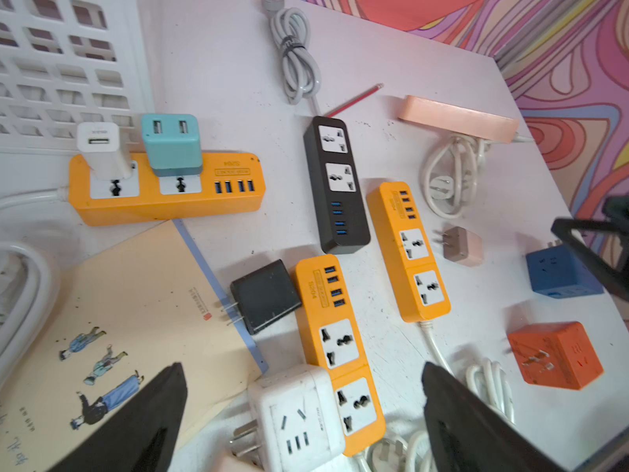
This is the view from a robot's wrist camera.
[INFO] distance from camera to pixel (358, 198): 0.310 metres.
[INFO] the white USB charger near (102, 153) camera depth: 0.185 metres.
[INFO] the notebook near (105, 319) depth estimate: 0.204 metres.
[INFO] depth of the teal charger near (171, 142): 0.197 metres.
